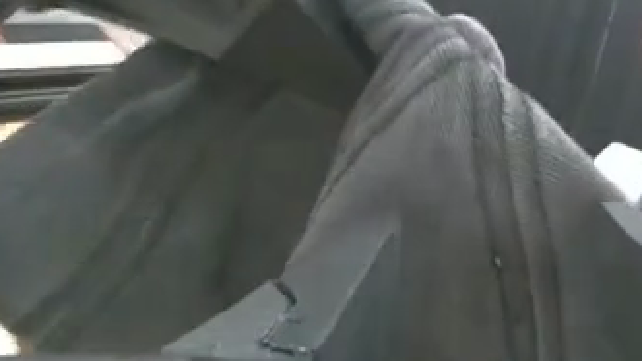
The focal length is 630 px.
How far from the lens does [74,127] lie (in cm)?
15.2

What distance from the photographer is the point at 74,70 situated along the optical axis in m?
0.637

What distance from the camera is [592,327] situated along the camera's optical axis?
0.097 m

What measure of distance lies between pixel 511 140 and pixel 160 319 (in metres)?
0.087

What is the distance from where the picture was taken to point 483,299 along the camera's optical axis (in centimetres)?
10.4

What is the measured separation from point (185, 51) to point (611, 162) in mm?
875

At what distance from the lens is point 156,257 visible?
149mm

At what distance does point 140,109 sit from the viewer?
6.02 inches

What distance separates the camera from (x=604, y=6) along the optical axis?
1863 mm

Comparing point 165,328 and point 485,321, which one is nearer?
point 485,321

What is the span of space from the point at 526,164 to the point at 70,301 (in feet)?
0.328

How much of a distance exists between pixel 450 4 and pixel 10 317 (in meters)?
2.437

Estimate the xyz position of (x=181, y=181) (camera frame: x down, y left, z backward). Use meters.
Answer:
(0.000, 0.031, -0.152)

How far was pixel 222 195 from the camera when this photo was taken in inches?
5.97

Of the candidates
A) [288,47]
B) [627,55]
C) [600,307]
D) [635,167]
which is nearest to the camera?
[600,307]

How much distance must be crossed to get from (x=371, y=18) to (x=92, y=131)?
0.221ft

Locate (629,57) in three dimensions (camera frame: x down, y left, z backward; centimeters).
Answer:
(-38.6, -97.3, -182.9)

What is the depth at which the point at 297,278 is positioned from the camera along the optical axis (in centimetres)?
7.8

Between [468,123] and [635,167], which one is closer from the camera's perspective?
[468,123]

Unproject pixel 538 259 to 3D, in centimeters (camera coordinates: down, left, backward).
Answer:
(1.3, -3.6, -10.2)

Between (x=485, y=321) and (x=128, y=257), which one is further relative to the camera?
(x=128, y=257)

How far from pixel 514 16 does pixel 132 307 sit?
7.289 ft

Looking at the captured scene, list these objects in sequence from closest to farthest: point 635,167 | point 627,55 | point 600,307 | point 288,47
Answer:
point 600,307, point 288,47, point 635,167, point 627,55
